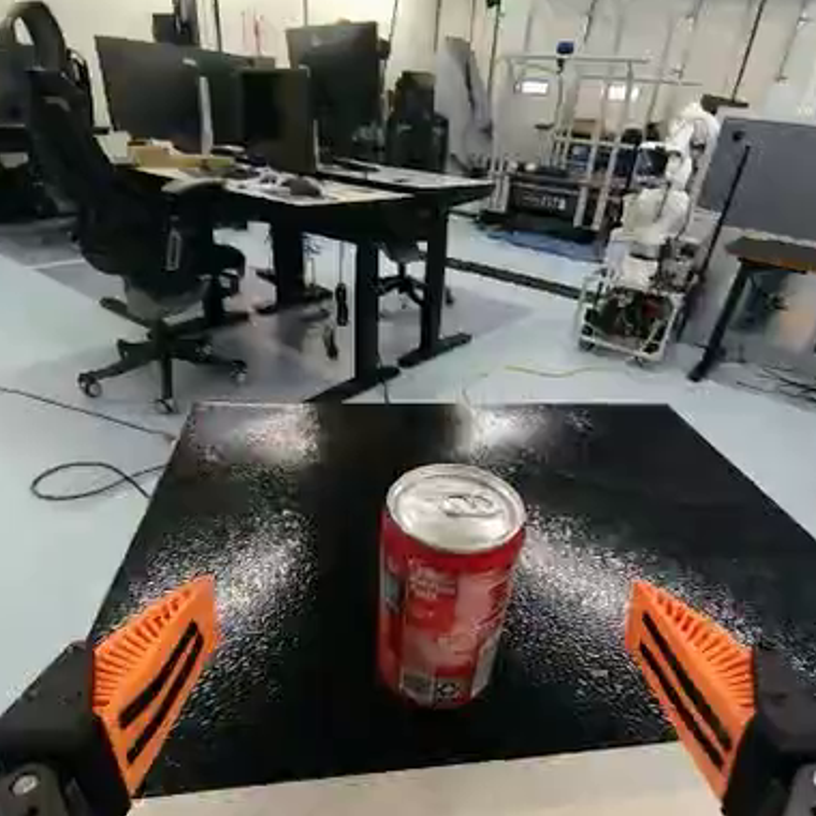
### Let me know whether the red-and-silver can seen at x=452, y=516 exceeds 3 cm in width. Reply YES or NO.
YES

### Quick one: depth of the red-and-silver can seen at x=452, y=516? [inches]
7.9

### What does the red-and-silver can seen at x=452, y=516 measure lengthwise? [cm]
11.3

